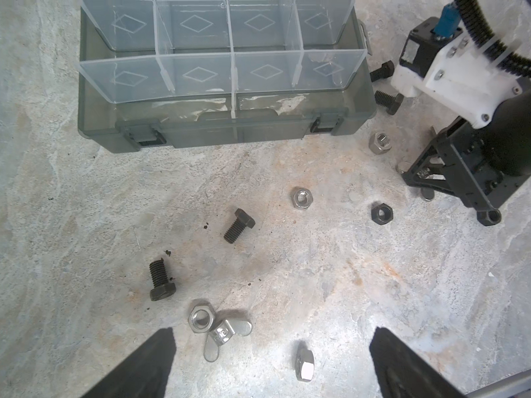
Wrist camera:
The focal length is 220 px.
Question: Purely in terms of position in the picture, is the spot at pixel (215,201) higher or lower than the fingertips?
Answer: In the picture, the spot at pixel (215,201) appears higher than the fingertips.

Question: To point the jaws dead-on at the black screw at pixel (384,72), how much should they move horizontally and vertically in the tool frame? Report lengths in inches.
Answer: Move 6.1 inches to the right and 4.3 inches up.

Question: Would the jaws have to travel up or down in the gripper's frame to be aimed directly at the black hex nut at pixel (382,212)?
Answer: In gripper coordinates, pointing straight at the black hex nut at pixel (382,212) requires the gripper to move down.

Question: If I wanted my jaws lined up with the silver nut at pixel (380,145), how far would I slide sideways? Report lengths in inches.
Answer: That's 5.3 inches to the right.

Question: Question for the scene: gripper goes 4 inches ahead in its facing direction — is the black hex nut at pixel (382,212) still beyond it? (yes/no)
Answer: yes

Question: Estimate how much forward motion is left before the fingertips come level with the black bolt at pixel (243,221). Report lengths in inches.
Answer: It's 5.7 inches.

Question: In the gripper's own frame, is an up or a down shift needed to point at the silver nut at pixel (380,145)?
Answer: In the end effector's frame, the vertical direction toward the silver nut at pixel (380,145) is up.

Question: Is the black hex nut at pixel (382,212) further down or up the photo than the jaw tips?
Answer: In the photo, the black hex nut at pixel (382,212) appears further up.

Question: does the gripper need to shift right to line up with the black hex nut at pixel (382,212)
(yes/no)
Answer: yes

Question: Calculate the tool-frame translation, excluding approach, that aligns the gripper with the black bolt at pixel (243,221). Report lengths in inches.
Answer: In the gripper frame, pointing the fingers straight at the black bolt at pixel (243,221) calls for a shift of 1.2 inches to the left and 1.0 inches down.

